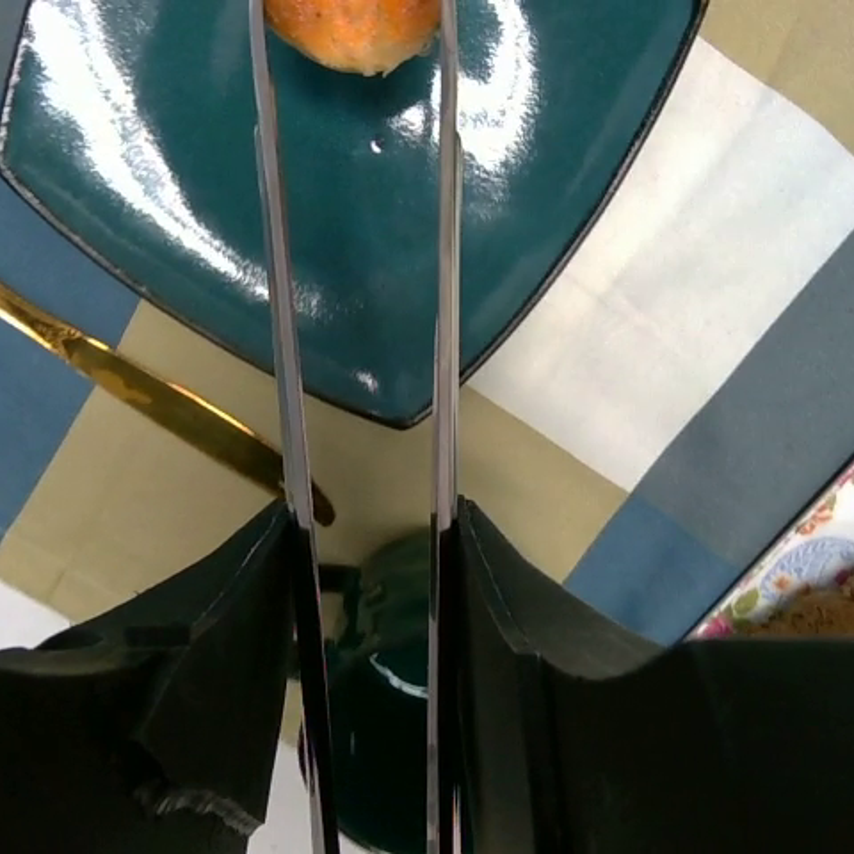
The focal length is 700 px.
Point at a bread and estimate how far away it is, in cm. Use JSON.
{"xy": [360, 36], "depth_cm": 16.0}
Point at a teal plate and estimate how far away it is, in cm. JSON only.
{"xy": [130, 107], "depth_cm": 21.9}
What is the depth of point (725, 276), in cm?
24.5
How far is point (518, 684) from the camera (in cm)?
6.2
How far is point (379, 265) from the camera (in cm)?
23.0
